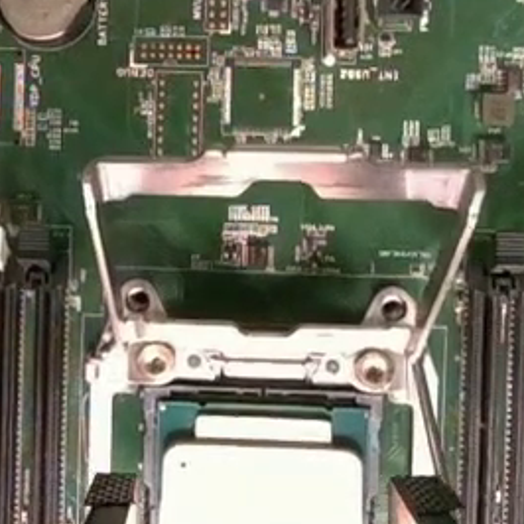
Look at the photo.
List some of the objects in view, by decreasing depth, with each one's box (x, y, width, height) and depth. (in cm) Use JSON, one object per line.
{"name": "silver screw", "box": [136, 343, 39, 37], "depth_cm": 16.7}
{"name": "metal CPU socket bracket", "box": [83, 150, 402, 252], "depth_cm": 16.6}
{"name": "silver screw", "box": [355, 351, 39, 39], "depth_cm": 16.5}

